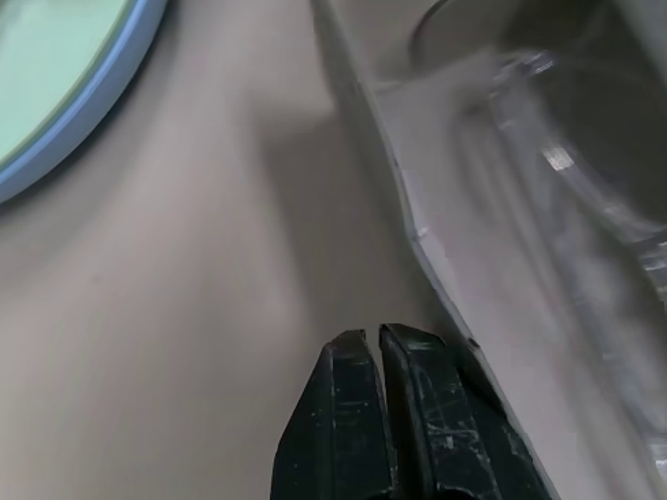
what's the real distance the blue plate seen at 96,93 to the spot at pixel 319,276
About 3.4 inches
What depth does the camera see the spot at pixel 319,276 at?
About 5.7 inches
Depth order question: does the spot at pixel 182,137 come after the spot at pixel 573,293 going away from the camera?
Yep
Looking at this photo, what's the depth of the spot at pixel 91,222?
About 6.5 inches
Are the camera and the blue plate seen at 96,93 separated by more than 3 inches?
Yep
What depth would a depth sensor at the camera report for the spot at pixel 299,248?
About 5.8 inches
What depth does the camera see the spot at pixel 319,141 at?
About 6.0 inches
